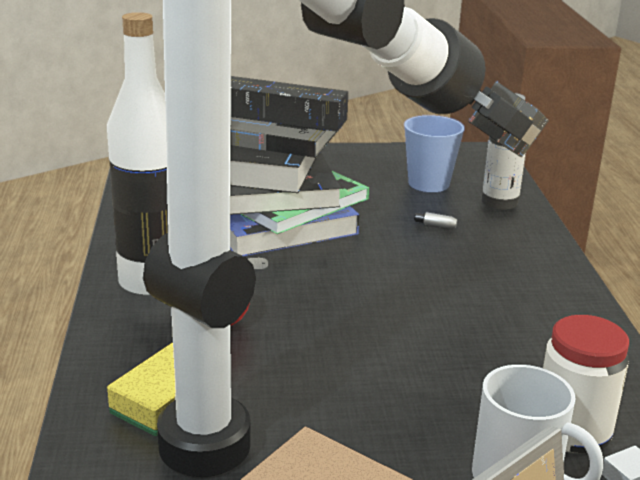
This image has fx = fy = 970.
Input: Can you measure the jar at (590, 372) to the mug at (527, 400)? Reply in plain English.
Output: Approximately 0.2 ft.
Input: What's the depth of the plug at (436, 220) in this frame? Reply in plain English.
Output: The camera is 4.0 ft from the plug at (436, 220).
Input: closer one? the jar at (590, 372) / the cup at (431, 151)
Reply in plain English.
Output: That's the jar.
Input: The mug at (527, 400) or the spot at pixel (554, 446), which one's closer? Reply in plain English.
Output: Closer: the spot at pixel (554, 446)
